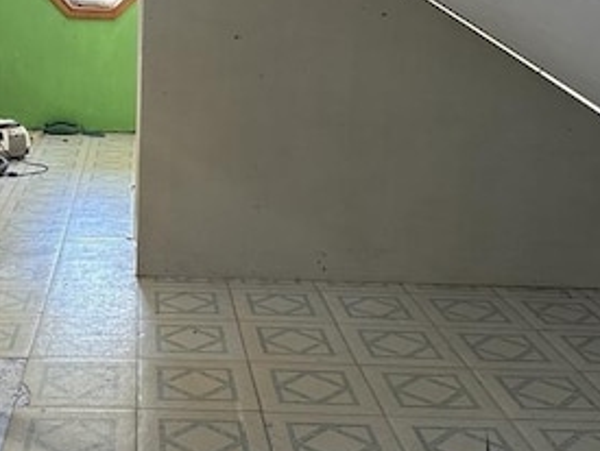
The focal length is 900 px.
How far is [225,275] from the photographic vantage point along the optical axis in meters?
3.37

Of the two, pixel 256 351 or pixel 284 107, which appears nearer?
pixel 256 351

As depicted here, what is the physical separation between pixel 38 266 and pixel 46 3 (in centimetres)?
327

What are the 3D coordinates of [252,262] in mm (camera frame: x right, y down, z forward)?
(-184, 136, 3379)

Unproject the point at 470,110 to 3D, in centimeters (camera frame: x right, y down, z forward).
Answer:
(60, -42, 336)

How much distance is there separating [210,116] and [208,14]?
37 cm

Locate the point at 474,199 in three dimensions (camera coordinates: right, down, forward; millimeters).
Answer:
(629, -101, 3448)

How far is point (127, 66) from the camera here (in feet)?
20.4

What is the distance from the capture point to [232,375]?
2570mm

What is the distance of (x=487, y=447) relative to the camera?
2.31 m

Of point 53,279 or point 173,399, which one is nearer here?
point 173,399

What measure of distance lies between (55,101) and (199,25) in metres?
3.36

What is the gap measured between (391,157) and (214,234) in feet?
2.31

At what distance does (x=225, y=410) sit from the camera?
7.74 ft

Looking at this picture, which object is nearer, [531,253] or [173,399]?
[173,399]

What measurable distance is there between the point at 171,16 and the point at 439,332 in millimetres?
1405

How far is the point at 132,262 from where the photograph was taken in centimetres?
347

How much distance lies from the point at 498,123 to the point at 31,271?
5.91ft

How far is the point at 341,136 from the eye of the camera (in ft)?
10.9

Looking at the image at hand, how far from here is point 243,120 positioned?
325 centimetres

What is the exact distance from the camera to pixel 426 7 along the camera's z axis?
325 centimetres
